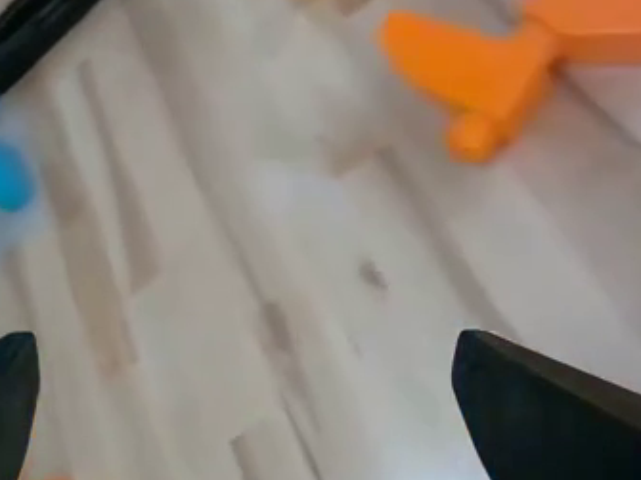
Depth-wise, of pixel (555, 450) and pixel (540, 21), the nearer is pixel (555, 450).
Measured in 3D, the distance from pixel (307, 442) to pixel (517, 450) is 28.1 cm.
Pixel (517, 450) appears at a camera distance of 9.6 cm.
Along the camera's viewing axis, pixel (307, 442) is 36.1 cm out.
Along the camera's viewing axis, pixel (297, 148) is 41.9 cm out.
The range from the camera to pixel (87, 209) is 48.8 cm.
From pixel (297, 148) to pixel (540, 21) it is 15.4 cm.
